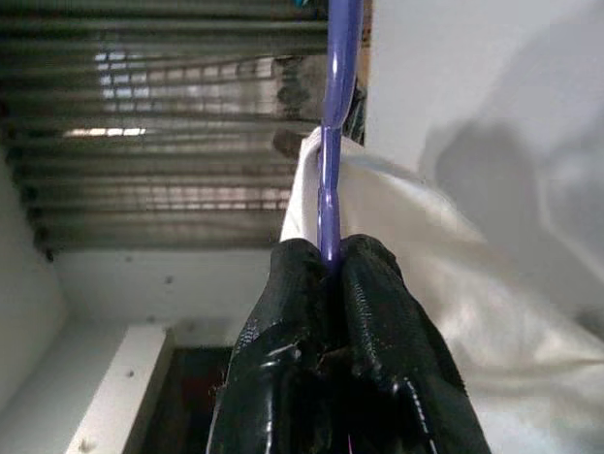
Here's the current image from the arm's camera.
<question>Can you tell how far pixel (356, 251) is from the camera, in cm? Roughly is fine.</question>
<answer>Looks like 9 cm.</answer>
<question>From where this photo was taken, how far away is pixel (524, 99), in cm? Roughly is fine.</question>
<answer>21 cm from the camera.</answer>
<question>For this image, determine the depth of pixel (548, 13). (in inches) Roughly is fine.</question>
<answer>7 in from the camera.</answer>
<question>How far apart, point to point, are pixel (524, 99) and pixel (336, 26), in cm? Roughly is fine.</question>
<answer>About 17 cm, straight-line.</answer>
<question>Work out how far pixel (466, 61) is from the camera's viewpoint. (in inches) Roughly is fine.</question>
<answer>11 in or so.</answer>
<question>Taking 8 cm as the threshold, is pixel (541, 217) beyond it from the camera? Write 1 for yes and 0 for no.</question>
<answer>1</answer>
